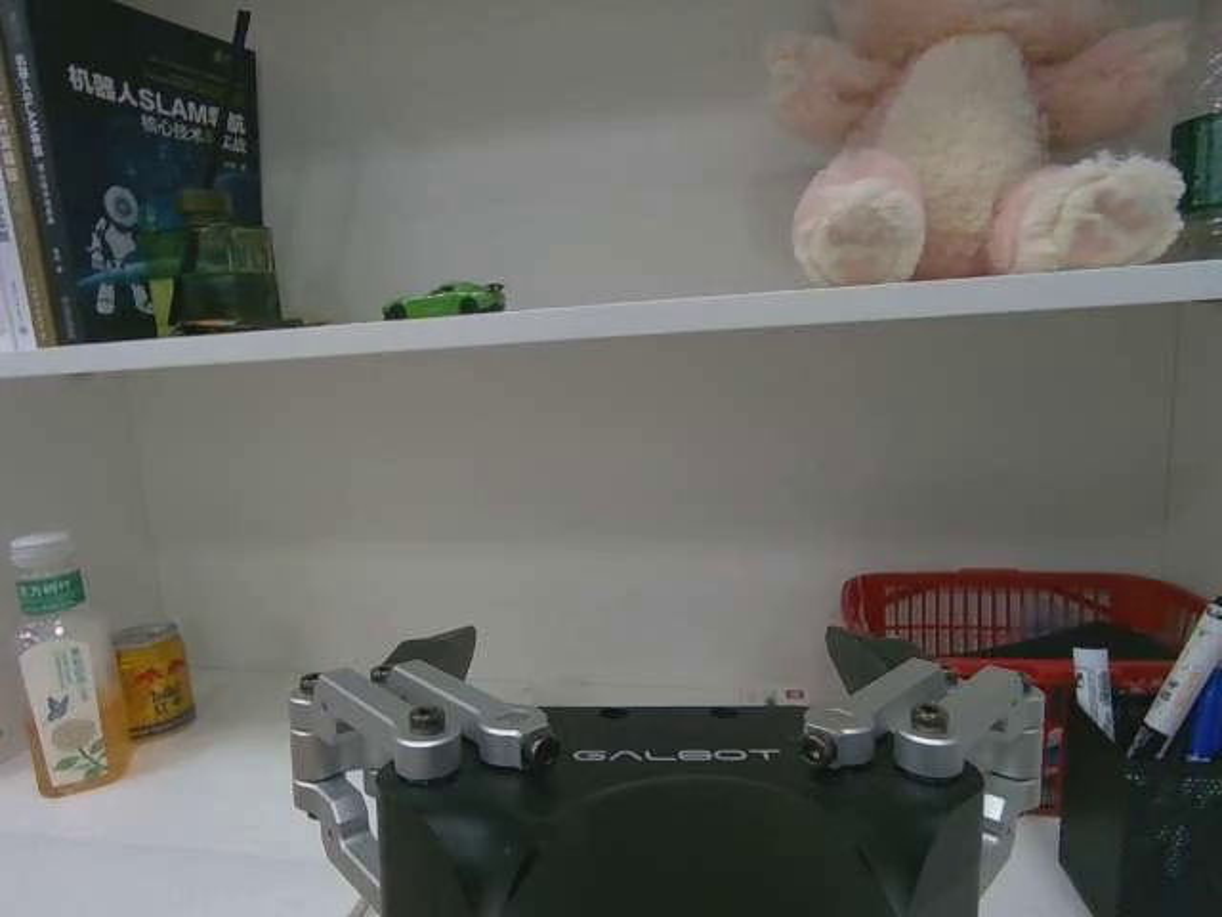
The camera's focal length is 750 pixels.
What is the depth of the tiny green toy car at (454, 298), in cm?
51.6
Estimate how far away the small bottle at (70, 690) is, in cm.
59.9
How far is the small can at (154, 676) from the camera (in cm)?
67.3
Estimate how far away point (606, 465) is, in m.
0.68
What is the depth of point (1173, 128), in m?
0.45
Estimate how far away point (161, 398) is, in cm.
77.1
